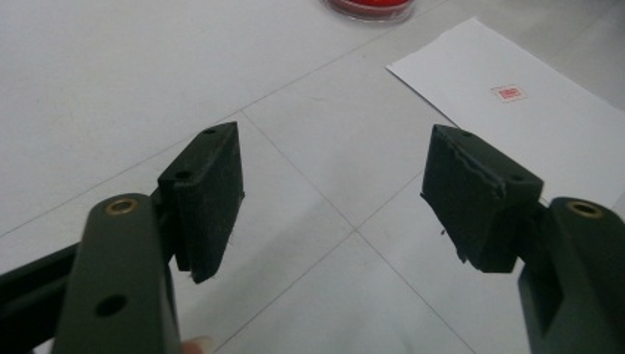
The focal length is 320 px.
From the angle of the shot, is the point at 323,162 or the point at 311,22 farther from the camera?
the point at 311,22

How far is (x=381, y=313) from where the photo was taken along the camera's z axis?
5.17 inches

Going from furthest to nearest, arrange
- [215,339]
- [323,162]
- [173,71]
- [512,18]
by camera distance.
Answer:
[512,18] → [173,71] → [323,162] → [215,339]

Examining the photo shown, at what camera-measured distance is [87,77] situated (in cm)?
18.1

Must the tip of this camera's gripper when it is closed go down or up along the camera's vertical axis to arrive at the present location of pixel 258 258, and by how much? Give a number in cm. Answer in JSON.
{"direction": "down", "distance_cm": 4.0}

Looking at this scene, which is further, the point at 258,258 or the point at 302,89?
the point at 302,89

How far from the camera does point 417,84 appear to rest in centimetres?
20.6

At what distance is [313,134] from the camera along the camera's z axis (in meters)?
0.176

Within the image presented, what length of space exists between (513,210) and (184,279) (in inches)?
4.68

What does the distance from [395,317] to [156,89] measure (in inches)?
6.74

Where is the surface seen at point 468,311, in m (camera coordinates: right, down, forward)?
(0.066, 0.057, 0.135)

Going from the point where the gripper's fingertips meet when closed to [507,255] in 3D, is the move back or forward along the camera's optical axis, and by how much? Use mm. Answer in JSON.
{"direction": "back", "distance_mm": 26}

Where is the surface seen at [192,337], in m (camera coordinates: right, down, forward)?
(-0.045, 0.060, 0.120)

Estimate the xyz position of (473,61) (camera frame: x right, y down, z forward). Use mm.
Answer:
(114, -82, 225)

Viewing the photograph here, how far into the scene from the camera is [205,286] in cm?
13.0

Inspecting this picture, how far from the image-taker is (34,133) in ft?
0.519

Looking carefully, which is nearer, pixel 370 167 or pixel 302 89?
pixel 370 167

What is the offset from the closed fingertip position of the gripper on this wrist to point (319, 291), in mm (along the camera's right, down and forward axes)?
(-2, 52, 26)

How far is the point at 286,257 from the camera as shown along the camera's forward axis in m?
0.139

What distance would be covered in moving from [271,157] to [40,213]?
0.105 meters

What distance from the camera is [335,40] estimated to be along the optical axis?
0.222m

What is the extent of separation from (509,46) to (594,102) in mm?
69

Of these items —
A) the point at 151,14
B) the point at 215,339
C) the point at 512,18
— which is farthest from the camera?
the point at 512,18

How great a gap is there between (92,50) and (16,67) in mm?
38

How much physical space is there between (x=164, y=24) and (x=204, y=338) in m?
0.196

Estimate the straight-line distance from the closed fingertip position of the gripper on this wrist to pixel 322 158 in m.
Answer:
0.061

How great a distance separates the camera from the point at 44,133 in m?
0.159
